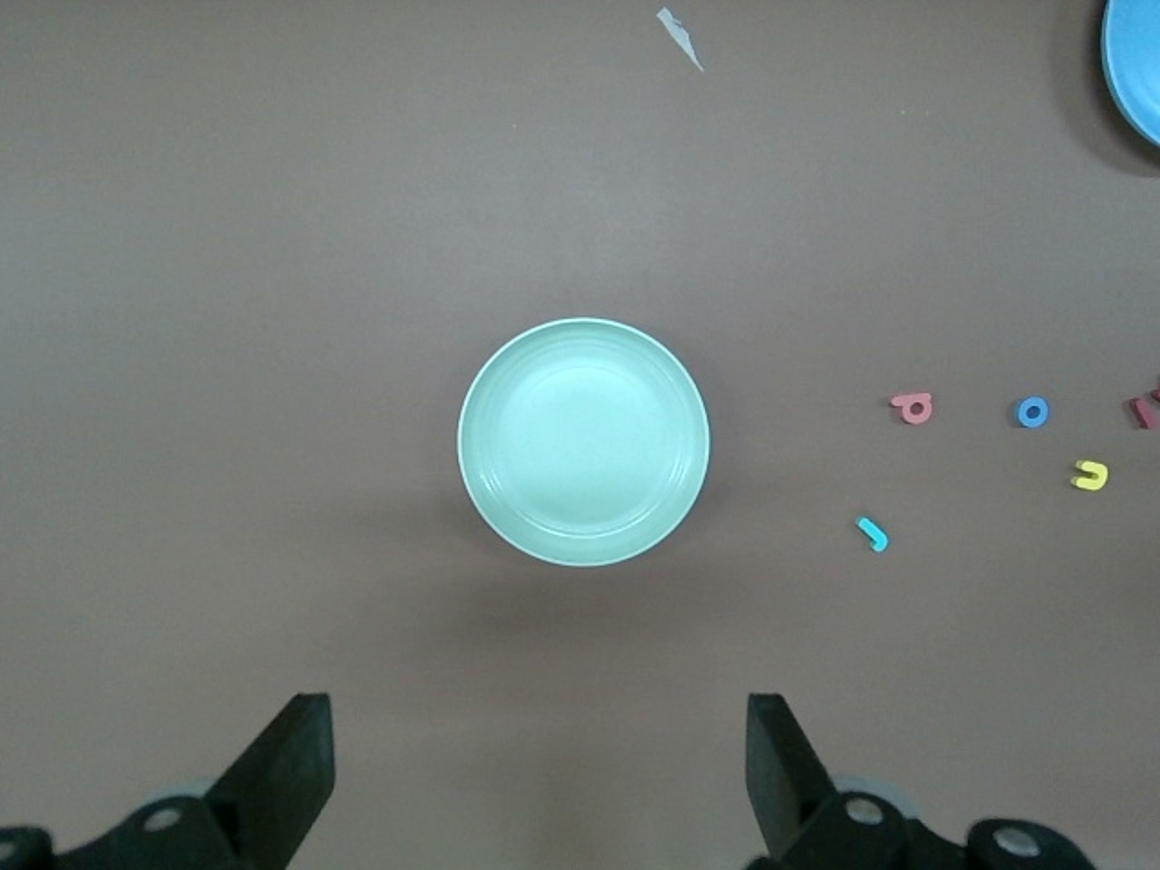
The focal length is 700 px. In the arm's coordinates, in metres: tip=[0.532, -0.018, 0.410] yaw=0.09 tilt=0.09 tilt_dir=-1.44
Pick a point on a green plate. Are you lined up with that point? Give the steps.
Green plate: at (582, 421)
Going straight down, the gripper lands at: (571, 428)
Gap right in the image: about 0.009 m
Gap up in the image: about 0.005 m
Image right, in the arm's axes = (cos(yaw), sin(yaw)) = (cos(0.09), sin(0.09)) = (0.996, 0.090)
Image up, in the arm's axes = (-sin(yaw), cos(yaw)) = (-0.090, 0.996)
Move = gap right * image right + gap up * image up = 0.009 * (0.996, 0.090) + 0.005 * (-0.090, 0.996) = (0.009, 0.006) m
New position = tip + move = (0.532, -0.018) + (0.009, 0.006) = (0.541, -0.012) m
Distance to move = sqrt(0.009^2 + 0.006^2) = 0.011 m
Lined up (within 0.02 m)? 0.011 < 0.02, so yes
